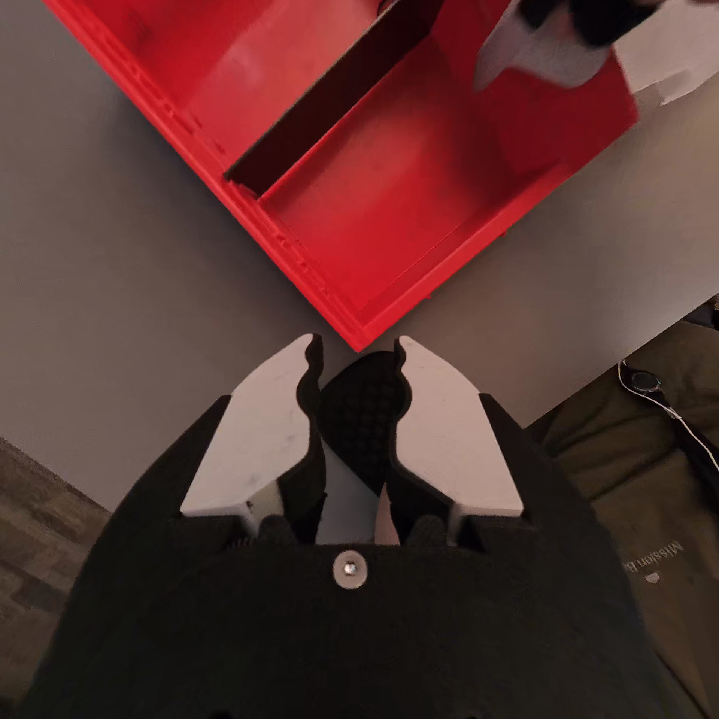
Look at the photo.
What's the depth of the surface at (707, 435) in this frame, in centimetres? It's 29.9cm away.
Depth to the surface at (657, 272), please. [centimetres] The depth is 30.4cm.
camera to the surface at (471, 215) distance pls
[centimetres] Estimated at 27.9cm.
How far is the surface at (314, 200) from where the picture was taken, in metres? Estimated at 0.267m.
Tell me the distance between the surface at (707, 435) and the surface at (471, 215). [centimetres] About 32.0cm.
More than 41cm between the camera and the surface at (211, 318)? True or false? False.
